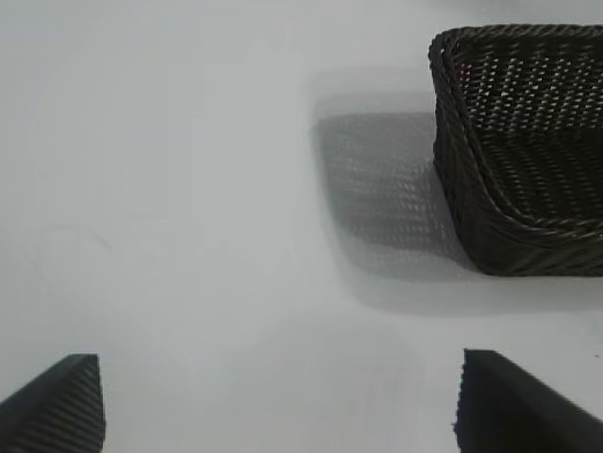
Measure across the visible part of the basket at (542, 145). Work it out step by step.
Actual size ≈ 19.2 cm
Edges: (539, 26), (539, 275)
Size in pixels = 275 − 26 = 249 px
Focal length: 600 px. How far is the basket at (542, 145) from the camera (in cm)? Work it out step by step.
Distance from the camera = focal length × actual size / size in pixels = 600 × 19.2 / 249 = 46.3 cm
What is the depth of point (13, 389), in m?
0.360
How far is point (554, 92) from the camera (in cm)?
49.3
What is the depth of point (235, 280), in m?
0.419
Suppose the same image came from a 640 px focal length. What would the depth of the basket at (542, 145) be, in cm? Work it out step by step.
Distance from the camera = focal length × actual size / size in pixels = 640 × 19.2 / 249 = 49.3 cm
